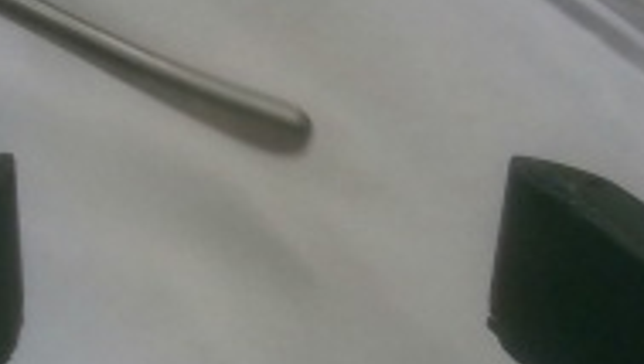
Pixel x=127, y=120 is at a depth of 23.6 cm.
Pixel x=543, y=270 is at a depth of 9.6 cm.
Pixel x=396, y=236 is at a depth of 22.1 cm.
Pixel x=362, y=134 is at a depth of 23.7 cm.
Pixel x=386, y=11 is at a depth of 26.0 cm.
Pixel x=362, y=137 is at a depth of 23.6 cm.
